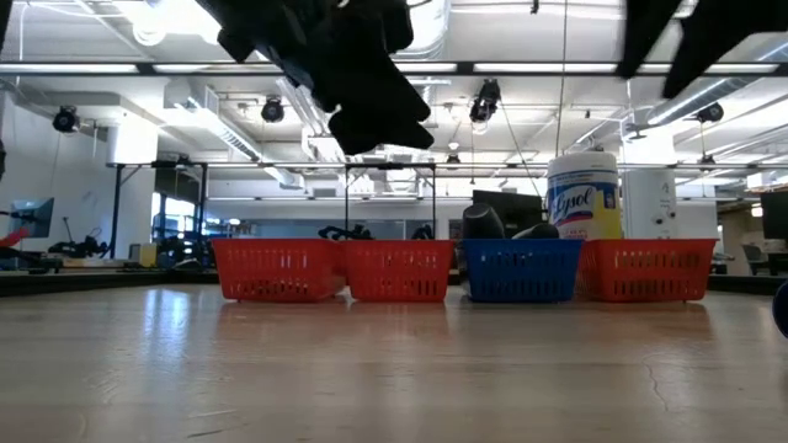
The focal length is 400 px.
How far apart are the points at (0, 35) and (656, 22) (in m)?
0.599
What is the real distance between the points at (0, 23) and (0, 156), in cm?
13.4
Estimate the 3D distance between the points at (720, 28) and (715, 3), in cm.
2.6
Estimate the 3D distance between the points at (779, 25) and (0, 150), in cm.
71.1
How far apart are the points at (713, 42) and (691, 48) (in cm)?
1.6
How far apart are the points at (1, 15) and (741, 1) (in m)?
0.681
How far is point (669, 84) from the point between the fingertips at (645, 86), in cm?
2.8
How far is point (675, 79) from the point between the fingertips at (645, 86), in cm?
3.0
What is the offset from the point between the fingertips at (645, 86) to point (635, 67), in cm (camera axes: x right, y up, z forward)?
-2.1, 0.8, -2.1
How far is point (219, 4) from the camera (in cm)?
37.1
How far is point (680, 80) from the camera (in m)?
0.330
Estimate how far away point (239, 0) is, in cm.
37.7
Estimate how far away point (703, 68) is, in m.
0.322
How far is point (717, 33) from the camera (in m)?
0.315
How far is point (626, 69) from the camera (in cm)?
31.0
